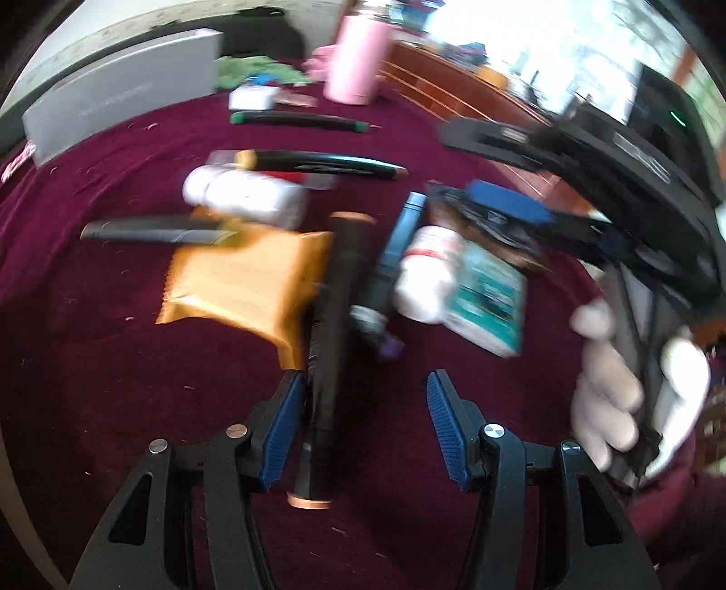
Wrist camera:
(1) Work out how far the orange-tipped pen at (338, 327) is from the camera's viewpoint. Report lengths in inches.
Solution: 4.9 in from the camera.
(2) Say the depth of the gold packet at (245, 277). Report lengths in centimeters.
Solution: Maybe 11.9 cm.
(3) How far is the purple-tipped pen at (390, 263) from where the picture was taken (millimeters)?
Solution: 159 mm, roughly.
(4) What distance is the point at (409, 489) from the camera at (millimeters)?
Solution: 119 mm.
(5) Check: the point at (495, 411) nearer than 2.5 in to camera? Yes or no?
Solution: no
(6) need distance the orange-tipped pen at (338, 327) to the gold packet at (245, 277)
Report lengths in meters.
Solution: The distance is about 0.049 m.
